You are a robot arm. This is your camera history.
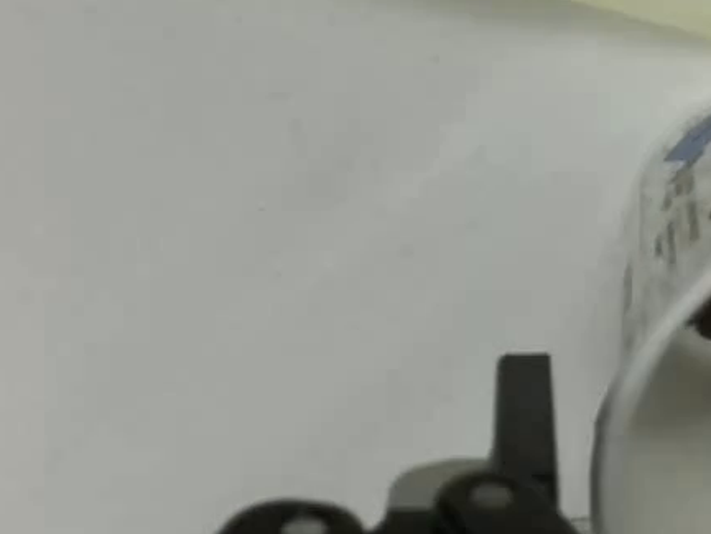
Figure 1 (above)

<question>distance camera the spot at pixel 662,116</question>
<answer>Around 0.251 meters</answer>
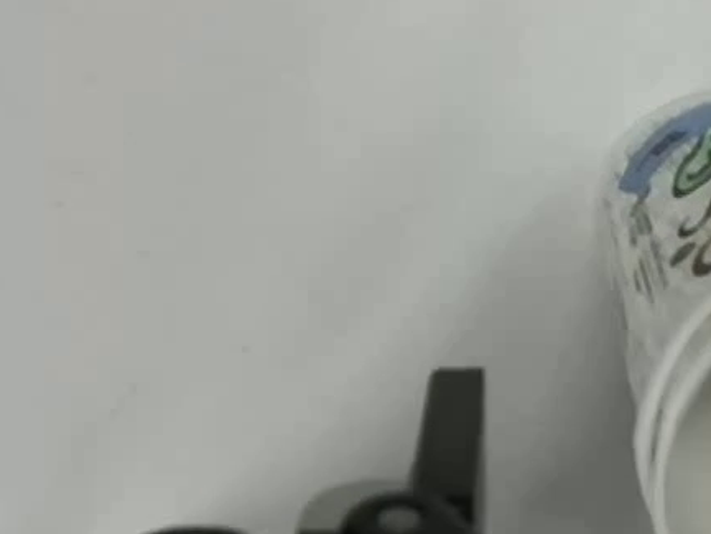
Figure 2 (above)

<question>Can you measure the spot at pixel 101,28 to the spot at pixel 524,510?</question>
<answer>Around 0.181 meters</answer>
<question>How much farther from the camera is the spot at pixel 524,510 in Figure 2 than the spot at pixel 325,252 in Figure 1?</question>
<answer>0.091 meters</answer>
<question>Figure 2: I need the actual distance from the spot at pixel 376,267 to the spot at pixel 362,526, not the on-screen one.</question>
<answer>Around 0.209 meters</answer>
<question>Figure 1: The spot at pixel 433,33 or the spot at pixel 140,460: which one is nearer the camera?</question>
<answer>The spot at pixel 433,33</answer>
